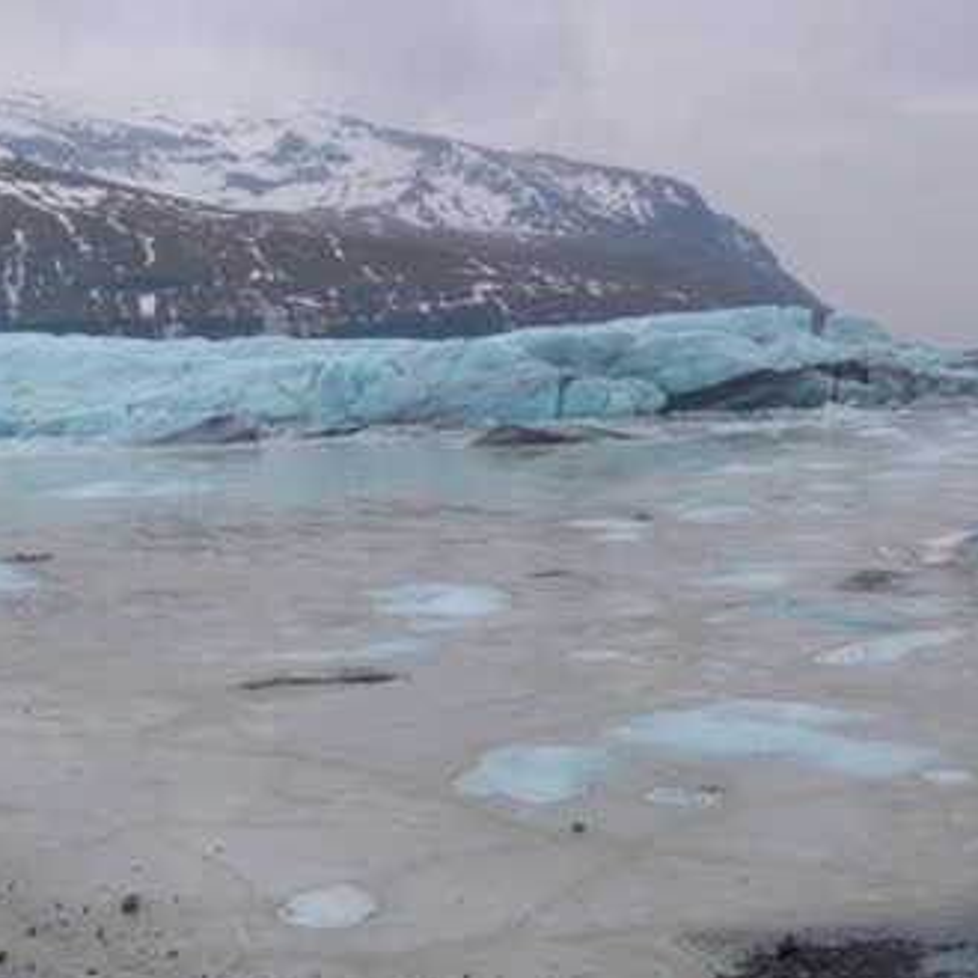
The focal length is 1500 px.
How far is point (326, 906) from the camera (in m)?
4.668
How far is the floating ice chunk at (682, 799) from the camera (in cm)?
575.8
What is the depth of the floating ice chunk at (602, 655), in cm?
838.7
